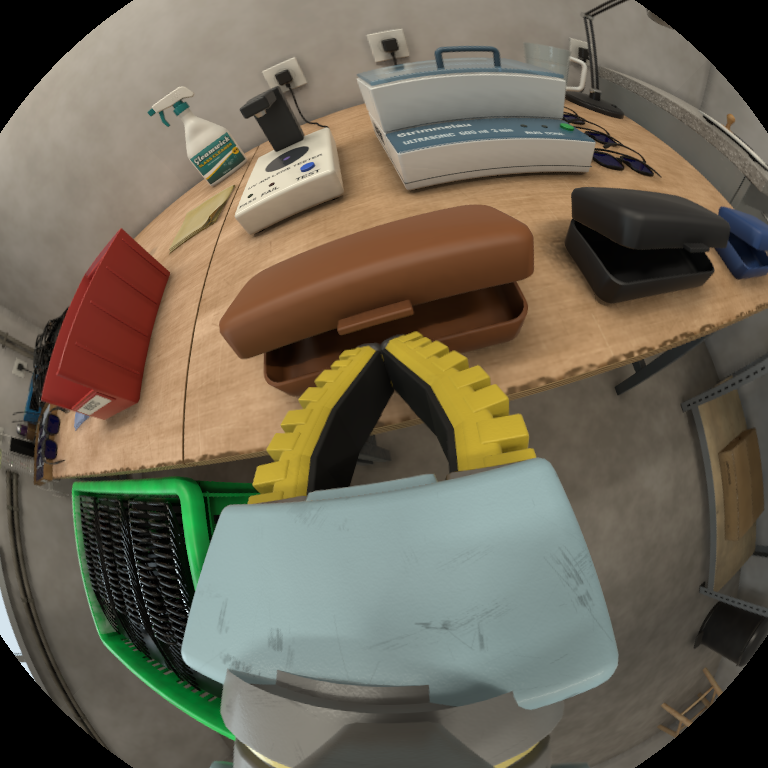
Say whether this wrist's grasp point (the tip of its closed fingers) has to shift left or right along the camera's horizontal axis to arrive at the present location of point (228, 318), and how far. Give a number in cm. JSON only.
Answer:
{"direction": "left", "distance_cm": 8.5}

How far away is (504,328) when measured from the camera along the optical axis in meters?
0.148

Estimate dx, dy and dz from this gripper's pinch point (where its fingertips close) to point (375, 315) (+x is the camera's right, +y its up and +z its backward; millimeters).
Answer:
(-6, 22, 17)

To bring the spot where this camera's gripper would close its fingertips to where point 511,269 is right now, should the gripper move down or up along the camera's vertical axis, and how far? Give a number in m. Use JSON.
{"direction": "up", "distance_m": 0.045}

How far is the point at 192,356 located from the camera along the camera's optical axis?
0.247 m

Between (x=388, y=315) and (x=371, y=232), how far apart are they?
0.067 m

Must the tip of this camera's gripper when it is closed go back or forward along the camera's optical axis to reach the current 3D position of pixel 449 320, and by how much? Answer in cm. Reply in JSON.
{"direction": "forward", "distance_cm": 4.4}

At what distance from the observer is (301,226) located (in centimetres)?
26.7

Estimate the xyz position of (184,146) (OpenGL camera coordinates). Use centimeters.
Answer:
(-52.6, 62.6, -39.4)

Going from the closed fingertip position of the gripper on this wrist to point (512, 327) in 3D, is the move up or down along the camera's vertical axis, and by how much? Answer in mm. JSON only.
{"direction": "up", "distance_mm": 24}

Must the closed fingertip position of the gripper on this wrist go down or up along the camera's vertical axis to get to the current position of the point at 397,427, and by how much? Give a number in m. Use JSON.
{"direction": "down", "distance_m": 0.038}

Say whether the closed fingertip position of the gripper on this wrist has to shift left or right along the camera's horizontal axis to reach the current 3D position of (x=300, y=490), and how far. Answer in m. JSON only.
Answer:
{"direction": "left", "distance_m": 0.026}

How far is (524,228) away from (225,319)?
0.159 meters

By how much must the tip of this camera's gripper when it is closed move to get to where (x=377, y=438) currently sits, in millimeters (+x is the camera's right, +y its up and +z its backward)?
(-25, -197, -801)

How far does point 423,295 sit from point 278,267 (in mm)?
100

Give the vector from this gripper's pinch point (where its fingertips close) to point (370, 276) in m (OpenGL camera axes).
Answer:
(-0.008, 0.038, 0.025)

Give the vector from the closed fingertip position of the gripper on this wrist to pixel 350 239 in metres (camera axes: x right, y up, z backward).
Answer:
(-0.022, 0.078, -0.011)

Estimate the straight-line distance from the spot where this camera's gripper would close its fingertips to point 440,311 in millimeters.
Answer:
74

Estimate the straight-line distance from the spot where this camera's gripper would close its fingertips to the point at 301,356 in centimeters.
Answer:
9.2

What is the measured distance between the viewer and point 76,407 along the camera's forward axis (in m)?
0.213
